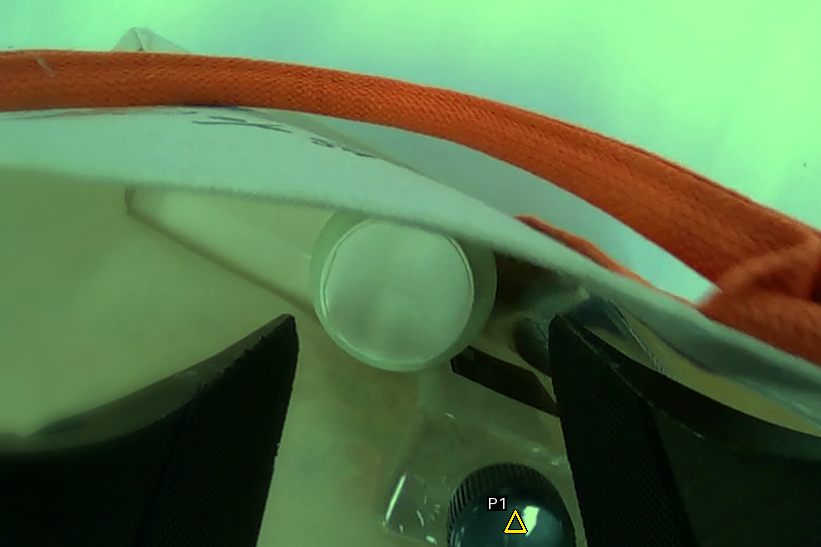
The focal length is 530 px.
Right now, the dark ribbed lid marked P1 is 6 centimetres from the gripper tips.
